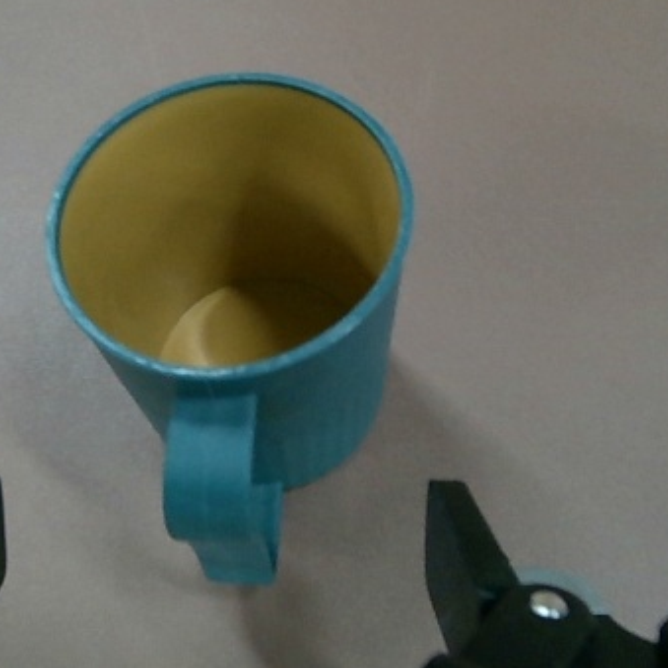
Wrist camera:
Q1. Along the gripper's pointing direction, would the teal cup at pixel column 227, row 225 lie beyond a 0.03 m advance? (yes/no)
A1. yes

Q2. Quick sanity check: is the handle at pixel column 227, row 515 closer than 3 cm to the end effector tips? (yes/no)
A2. yes

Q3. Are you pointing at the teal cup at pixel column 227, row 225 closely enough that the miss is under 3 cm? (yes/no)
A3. no

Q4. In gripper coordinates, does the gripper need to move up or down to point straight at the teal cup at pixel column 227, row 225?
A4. up

